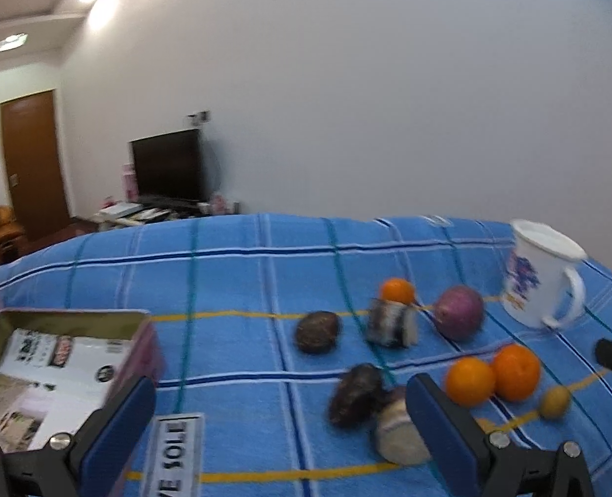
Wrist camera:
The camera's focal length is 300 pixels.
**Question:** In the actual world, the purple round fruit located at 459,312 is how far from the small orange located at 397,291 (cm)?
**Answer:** 5.6 cm

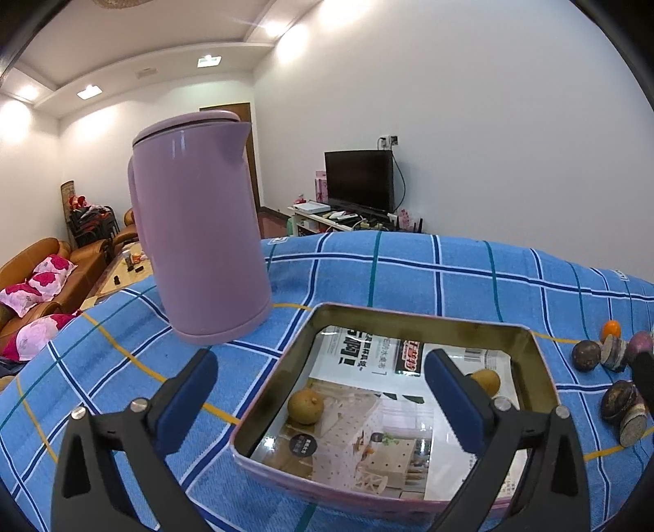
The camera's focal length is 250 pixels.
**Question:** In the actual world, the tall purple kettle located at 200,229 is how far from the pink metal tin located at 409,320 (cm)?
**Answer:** 19.7 cm

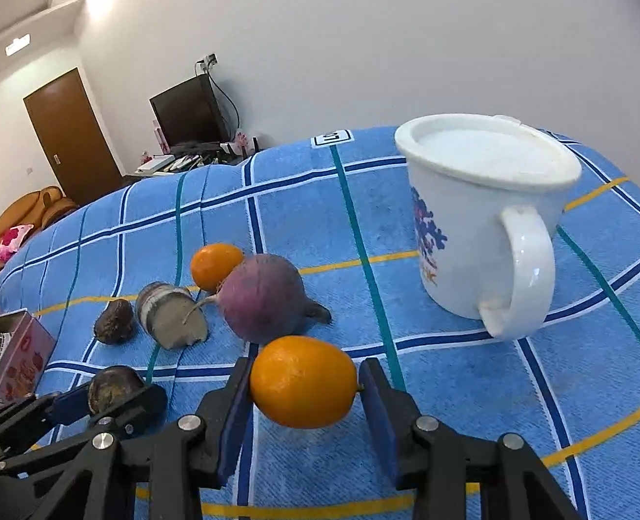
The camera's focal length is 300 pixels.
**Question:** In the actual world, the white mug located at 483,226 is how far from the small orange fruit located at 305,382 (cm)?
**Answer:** 9.5 cm

